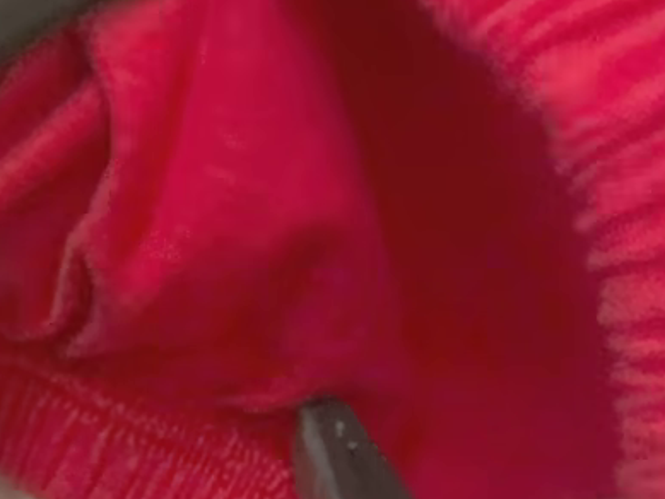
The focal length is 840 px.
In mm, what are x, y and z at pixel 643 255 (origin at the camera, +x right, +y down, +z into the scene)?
(28, 1, 85)

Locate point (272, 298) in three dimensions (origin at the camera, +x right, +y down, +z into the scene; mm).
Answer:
(-7, 6, 100)

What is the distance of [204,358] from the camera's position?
103 millimetres

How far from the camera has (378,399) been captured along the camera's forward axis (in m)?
0.11

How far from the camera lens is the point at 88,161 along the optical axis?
3.63 inches

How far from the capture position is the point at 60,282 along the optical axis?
0.10 metres

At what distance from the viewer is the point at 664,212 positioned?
0.277ft

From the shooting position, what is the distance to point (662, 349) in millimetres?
86

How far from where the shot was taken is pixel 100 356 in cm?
10.1

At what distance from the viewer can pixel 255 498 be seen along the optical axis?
0.343 feet

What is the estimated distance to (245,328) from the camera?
0.332 ft
